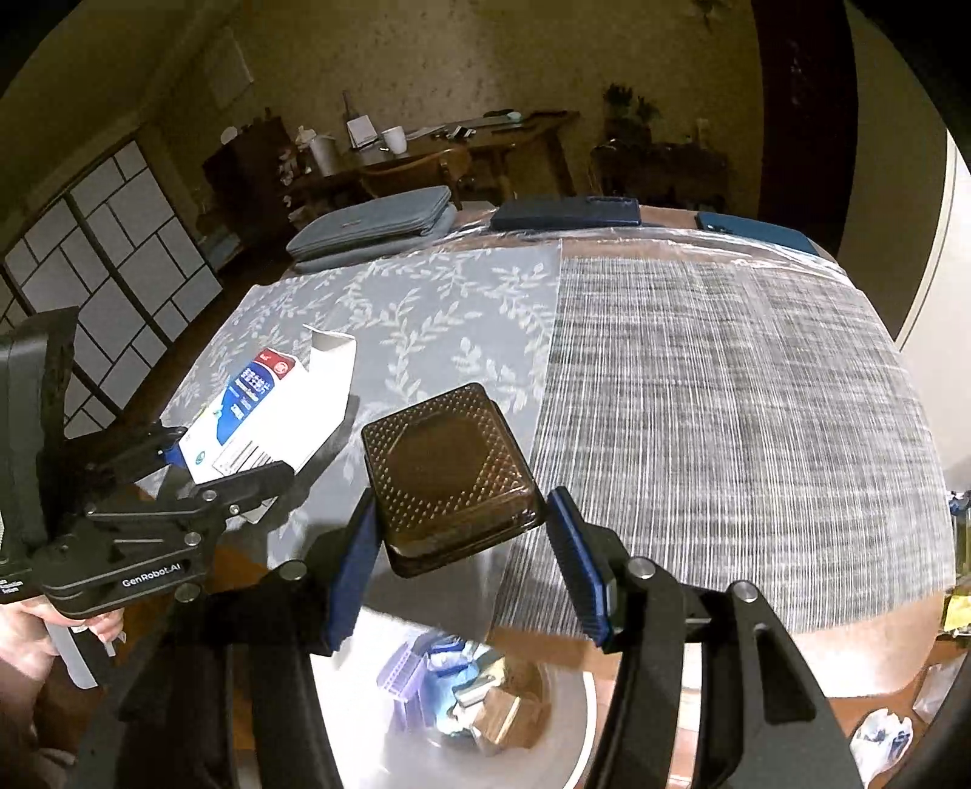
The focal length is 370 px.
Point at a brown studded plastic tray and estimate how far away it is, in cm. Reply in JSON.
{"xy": [449, 474], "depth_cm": 10.9}
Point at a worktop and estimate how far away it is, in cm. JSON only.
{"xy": [729, 377], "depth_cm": 18.9}
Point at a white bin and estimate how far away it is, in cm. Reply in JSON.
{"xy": [571, 723], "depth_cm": 10.8}
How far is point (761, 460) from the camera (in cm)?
15.2
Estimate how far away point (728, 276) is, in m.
0.242
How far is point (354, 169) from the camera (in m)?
1.252
